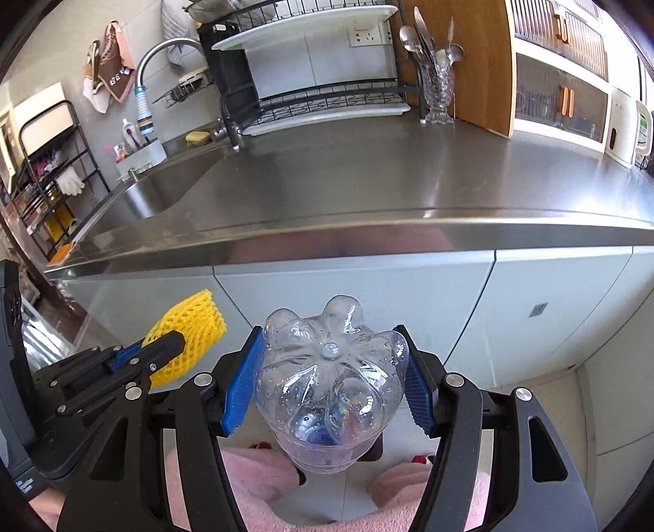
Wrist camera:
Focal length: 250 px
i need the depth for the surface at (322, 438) 7.8 cm
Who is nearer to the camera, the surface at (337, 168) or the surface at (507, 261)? The surface at (507, 261)
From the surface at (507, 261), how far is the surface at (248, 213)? 31.2 cm
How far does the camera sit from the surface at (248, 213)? 26.9 cm
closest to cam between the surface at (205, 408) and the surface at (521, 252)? The surface at (205, 408)
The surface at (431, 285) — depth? 29.3 cm
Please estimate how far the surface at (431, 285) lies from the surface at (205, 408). 28.6 cm
